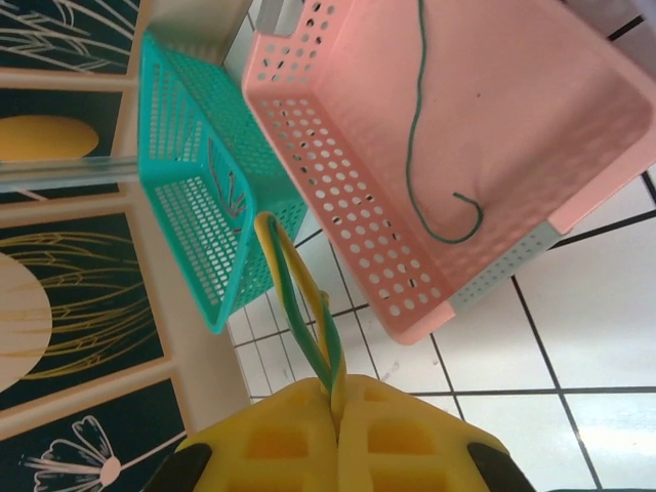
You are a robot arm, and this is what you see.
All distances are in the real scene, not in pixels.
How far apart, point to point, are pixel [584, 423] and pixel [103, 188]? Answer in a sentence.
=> The direct distance between pixel [584, 423] and pixel [103, 188] works out to 87.8 centimeters.
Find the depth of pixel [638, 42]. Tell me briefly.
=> The z-distance from the camera to pixel [638, 42] is 21.5 centimeters.
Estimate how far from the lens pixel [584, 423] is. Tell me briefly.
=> Along the camera's viewing axis, pixel [584, 423] is 27.9 centimeters out.
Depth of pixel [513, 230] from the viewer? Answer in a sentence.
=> The estimated depth of pixel [513, 230] from the camera is 29.0 centimeters.
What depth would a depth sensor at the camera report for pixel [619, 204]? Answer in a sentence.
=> The distance from the camera to pixel [619, 204] comes out to 23.7 centimeters.
